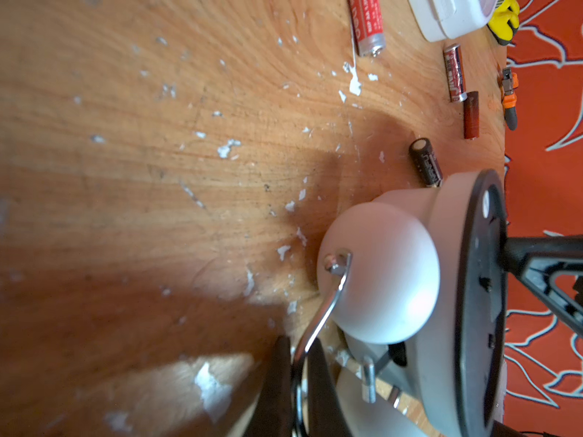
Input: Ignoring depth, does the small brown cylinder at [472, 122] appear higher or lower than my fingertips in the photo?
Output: higher
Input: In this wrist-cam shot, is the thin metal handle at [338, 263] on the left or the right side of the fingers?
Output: right
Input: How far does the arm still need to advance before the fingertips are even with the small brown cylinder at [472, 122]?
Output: 228 mm
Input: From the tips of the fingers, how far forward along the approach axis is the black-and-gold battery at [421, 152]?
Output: 109 mm
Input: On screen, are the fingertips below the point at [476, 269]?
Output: yes
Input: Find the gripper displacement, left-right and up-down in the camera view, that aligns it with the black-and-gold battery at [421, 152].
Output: 82 mm right and 45 mm up
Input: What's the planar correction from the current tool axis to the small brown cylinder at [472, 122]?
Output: 189 mm right and 47 mm up
